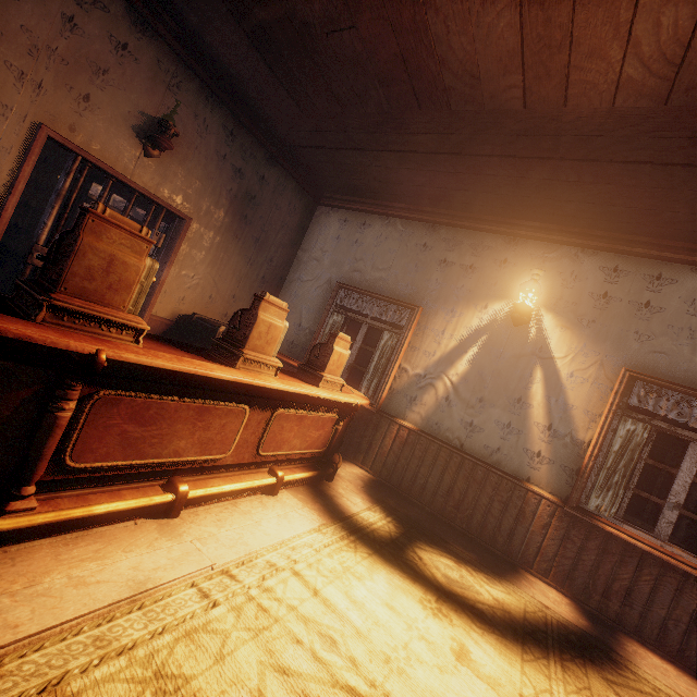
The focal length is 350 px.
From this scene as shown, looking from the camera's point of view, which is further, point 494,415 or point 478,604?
point 494,415

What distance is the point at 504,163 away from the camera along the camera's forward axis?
374cm

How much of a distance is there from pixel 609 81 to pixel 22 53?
479 centimetres

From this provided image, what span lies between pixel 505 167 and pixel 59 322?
4.17 metres

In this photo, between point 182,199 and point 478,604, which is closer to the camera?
point 478,604

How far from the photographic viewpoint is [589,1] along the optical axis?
83.3 inches

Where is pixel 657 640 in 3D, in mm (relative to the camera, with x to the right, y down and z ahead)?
(2871, 2719, 3240)

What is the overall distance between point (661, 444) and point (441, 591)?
13.5 ft

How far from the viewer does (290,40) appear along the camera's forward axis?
3.35 meters

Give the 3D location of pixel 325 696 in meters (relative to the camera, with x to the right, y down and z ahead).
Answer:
(-0.10, 1.46, 1.46)

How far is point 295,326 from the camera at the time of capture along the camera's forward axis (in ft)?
20.1

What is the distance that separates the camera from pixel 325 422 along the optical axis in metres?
3.55

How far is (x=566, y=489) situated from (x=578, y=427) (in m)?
0.69

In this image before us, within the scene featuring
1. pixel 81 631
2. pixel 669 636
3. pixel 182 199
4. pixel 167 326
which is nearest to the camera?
pixel 81 631

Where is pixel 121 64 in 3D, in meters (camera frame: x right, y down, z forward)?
(-2.34, -2.92, 3.59)

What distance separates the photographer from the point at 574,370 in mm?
4043

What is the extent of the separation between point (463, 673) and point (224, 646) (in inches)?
53.1

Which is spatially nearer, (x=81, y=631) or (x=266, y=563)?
(x=81, y=631)

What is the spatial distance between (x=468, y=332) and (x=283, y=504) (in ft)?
10.4

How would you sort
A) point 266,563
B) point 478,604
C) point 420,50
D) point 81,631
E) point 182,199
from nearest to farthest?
point 81,631 → point 266,563 → point 478,604 → point 420,50 → point 182,199

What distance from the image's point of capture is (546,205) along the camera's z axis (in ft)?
13.5

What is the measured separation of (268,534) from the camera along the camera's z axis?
8.18ft

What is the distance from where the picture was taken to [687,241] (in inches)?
146
